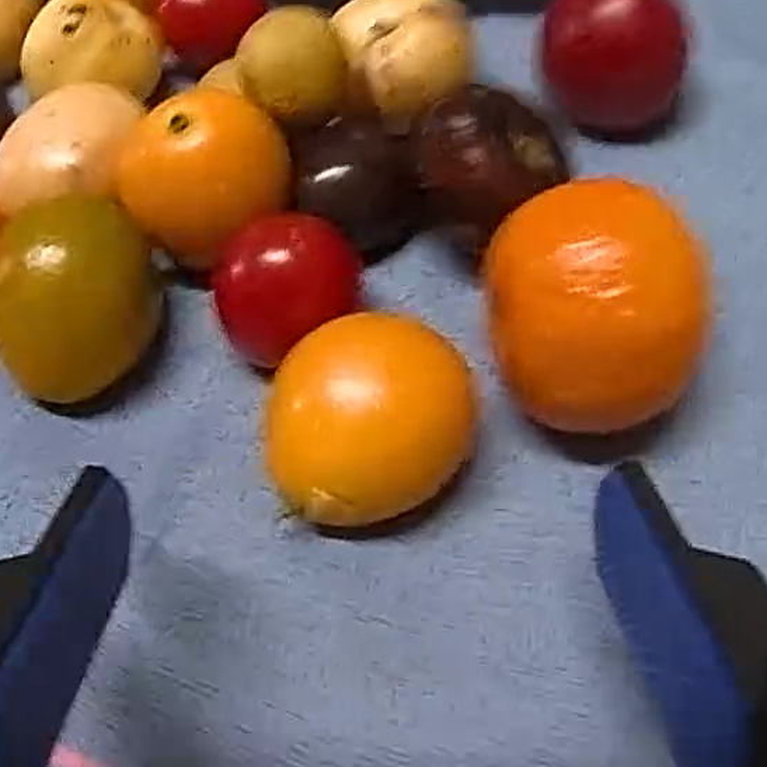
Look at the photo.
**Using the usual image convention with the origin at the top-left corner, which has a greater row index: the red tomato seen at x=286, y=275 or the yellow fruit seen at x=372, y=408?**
the yellow fruit

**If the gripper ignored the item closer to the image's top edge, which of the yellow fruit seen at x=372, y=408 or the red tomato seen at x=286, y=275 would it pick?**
the yellow fruit

